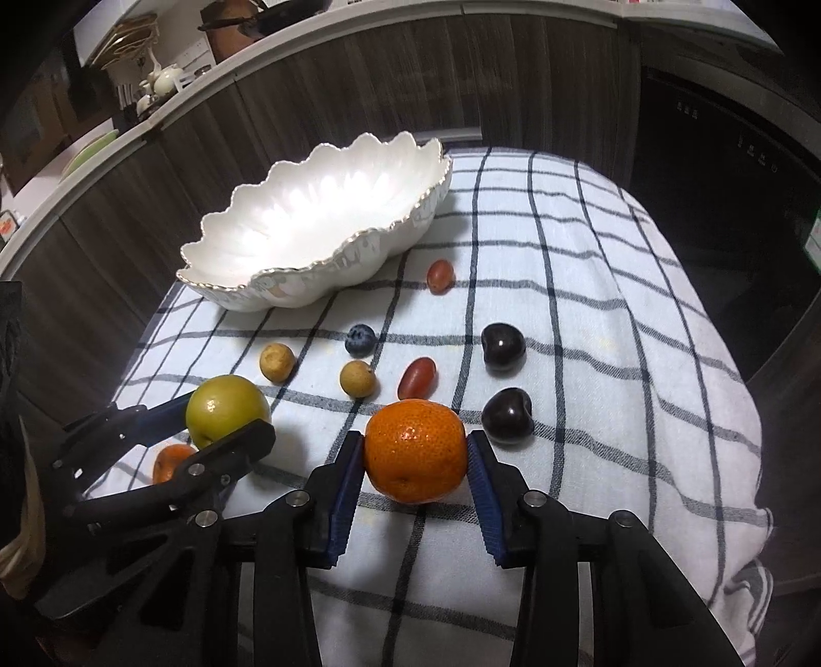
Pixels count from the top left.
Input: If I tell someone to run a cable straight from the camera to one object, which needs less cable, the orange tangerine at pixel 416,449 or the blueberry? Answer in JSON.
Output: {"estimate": "the orange tangerine"}
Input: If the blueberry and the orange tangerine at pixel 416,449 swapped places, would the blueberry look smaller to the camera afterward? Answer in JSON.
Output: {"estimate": "no"}
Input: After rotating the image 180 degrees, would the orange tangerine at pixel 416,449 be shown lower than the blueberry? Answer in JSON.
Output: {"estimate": "no"}
